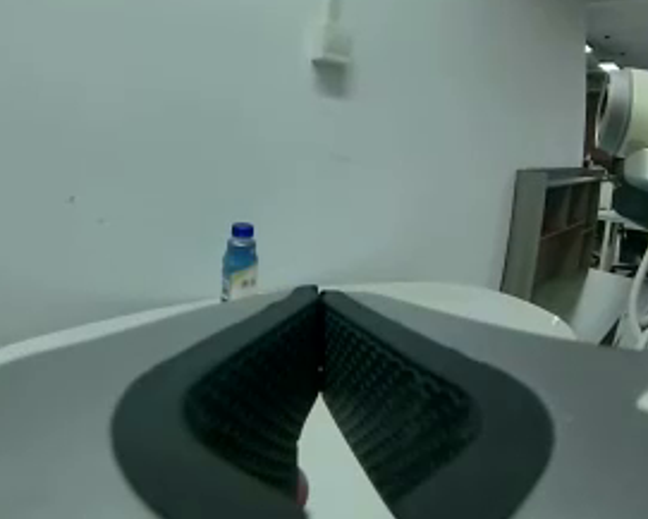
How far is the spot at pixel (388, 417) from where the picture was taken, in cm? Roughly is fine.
10 cm
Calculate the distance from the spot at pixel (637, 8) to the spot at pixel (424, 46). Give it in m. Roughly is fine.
3.75 m
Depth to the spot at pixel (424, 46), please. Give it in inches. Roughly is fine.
36 in
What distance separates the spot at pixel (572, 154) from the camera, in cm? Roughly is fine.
183 cm
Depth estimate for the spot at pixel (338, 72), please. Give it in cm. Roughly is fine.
79 cm
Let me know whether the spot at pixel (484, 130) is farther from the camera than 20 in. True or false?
True
